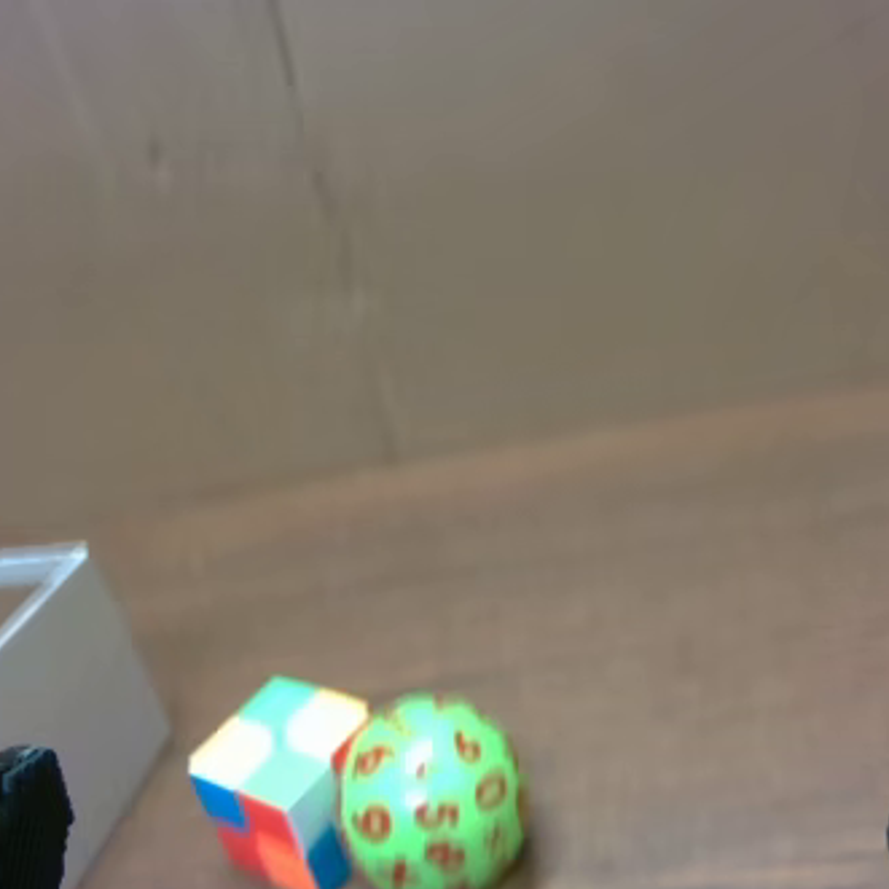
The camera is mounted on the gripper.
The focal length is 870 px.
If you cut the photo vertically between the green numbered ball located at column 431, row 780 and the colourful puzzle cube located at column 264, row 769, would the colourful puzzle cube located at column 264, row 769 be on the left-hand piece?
yes
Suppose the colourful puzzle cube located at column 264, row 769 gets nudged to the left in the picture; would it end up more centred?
no
